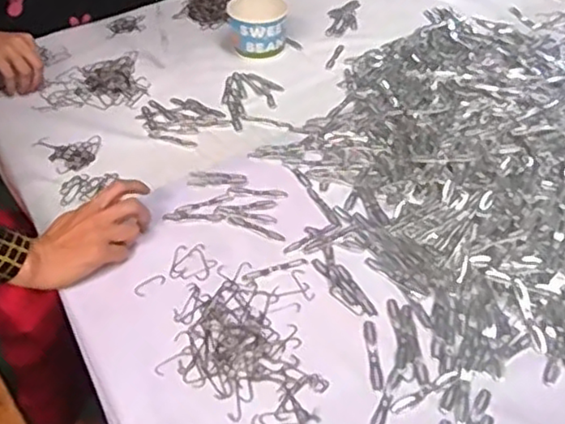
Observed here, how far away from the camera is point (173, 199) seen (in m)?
0.76

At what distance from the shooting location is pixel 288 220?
740mm

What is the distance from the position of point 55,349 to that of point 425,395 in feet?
1.96

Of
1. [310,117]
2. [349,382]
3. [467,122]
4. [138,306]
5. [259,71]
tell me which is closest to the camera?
[349,382]

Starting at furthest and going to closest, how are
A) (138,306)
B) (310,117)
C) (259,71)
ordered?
(259,71) → (310,117) → (138,306)

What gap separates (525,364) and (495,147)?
0.24m

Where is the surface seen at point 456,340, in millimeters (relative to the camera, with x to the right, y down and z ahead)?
(161, 115, 630)

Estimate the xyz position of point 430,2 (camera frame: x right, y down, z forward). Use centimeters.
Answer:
(26.0, -36.7, 110.0)

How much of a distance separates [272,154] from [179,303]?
0.798ft

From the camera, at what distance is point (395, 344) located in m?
0.63

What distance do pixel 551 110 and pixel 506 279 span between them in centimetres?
22.4

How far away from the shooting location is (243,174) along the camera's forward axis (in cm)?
79.3

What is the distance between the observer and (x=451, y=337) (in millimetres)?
632

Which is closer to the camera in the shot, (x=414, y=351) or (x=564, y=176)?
(x=414, y=351)

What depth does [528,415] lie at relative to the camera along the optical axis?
0.58 meters

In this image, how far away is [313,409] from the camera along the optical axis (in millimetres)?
586

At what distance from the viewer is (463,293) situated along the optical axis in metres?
0.66

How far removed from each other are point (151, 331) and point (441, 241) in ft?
1.02

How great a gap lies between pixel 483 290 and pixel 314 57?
470 mm

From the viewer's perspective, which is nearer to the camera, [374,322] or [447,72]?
[374,322]

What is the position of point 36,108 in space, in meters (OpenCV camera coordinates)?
(-0.355, -0.151, 0.907)

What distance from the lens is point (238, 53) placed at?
990 mm
